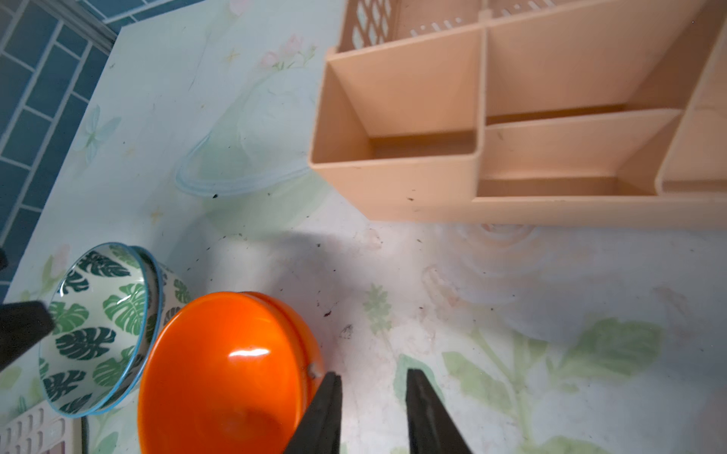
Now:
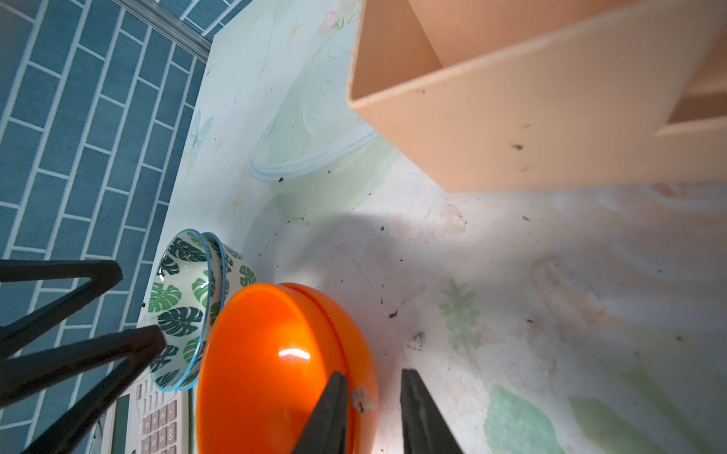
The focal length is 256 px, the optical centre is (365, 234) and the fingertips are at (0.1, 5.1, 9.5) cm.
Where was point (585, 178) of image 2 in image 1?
[449, 217]
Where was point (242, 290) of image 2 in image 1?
[198, 299]
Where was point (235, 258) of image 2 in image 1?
[168, 272]
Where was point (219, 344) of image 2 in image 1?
[166, 353]
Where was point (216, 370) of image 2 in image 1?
[161, 379]
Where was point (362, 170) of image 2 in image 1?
[301, 196]
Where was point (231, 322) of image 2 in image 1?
[183, 331]
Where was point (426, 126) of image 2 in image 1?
[360, 183]
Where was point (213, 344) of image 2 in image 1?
[158, 354]
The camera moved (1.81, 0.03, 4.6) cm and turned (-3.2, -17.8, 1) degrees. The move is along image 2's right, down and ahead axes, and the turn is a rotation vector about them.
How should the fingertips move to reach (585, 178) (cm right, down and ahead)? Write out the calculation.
Match in image 1: (449, 217)
Lens distortion: small
Without the rotation = (449, 217) rotated by (3.2, 17.8, -1) degrees = (551, 196)
Disparity in x = 551 - 585 = -34 px
Pixels from centre = 551 - 365 = 186 px
Depth = (focal length * move right - pixels from centre * move ahead) / disparity = (256 * 1.81 - 186 * 4.6) / (-34) = (463.36 - 855.6) / (-34) = -392.24 / (-34) = 11.5 cm
Right of the camera = (x - centre x) * depth / focal length = (585 - 365) * 11.5 / 256 = 9.9 cm
Down from the camera = (y - centre y) * depth / focal length = (178 - 234) * 11.5 / 256 = -2.5 cm
Offset = (right, down, depth) - fingertips = (9.9, -2.5, 11.5) - (0.1, 5.1, 9.5) = (9.8, -7.6, 2.0) cm
Would closing now pinch that exact spot? no
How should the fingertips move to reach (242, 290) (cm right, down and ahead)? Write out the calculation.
Match in image 1: (198, 299)
Lens distortion: small
Without the rotation = (198, 299) rotated by (3.2, 17.8, -1) degrees = (297, 278)
Disparity in x = 297 - 242 = 55 px
Pixels from centre = 297 - 365 = -68 px
Depth = (focal length * move right - pixels from centre * move ahead) / disparity = (256 * 1.81 - (-68) * 4.6) / 55 = (463.36 - (-312.8)) / 55 = 776.16 / 55 = 14.1 cm
Right of the camera ~ -6.8 cm
Down from the camera ~ 2.9 cm
Offset = (right, down, depth) - fingertips = (-6.8, 2.9, 14.1) - (0.1, 5.1, 9.5) = (-6.9, -2.2, 4.6) cm
Would closing now pinch that exact spot? no
